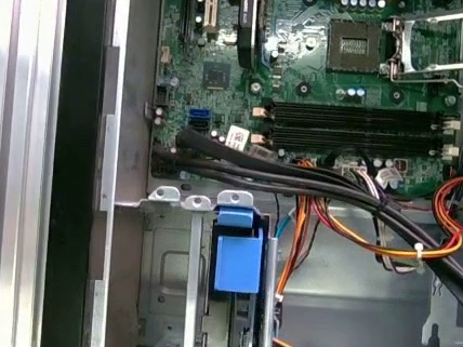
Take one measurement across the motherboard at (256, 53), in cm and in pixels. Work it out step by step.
Physical size ~ 22.2 cm
Endpoints: (159, 48), (437, 65)
Size in pixels = sqrt((437 - 159)**2 + (65 - 48)**2) = 279 px
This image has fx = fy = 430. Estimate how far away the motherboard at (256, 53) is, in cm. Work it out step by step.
Depth = focal length * physical size / size in pixels = 430 * 22.2 / 279 = 34.2 cm
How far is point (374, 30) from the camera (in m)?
0.34
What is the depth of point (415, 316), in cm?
35.8
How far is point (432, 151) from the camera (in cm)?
33.8
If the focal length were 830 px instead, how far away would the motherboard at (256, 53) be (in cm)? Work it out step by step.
Depth = focal length * physical size / size in pixels = 830 * 22.2 / 279 = 66.0 cm
